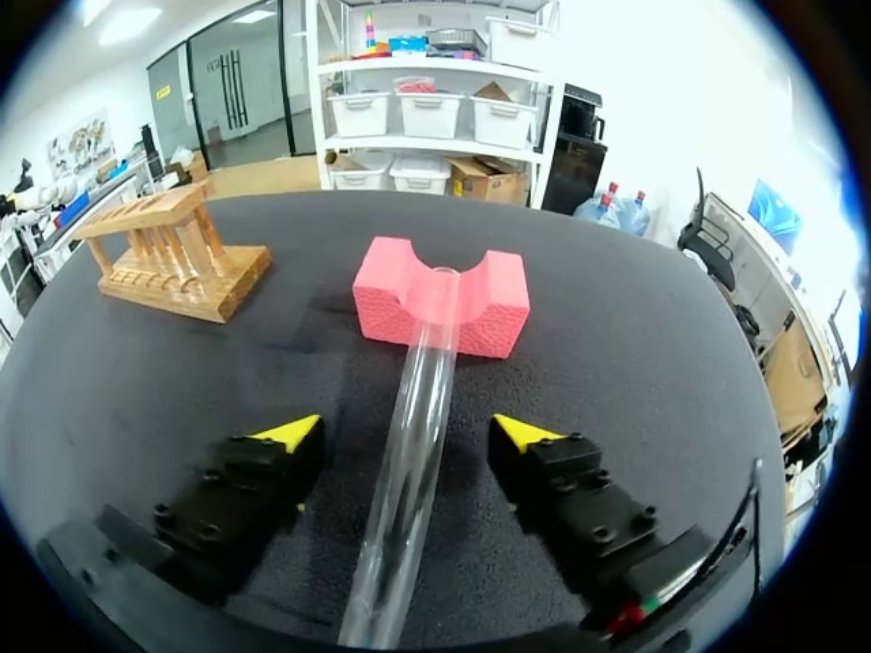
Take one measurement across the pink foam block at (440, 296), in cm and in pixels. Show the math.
True size ~ 8.0 cm
Endpoints: (352, 285), (529, 309)
Size in pixels = sqrt((529 - 352)**2 + (309 - 285)**2) = 179 px
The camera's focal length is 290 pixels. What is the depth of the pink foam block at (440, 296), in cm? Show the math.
Distance from the camera = focal length * true size / size in pixels = 290 * 8.0 / 179 = 13.0 cm
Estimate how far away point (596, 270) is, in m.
0.214
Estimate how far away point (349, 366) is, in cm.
14.4
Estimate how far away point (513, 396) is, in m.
0.134
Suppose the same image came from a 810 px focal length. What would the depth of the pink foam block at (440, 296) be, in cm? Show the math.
Distance from the camera = focal length * true size / size in pixels = 810 * 8.0 / 179 = 36.2 cm
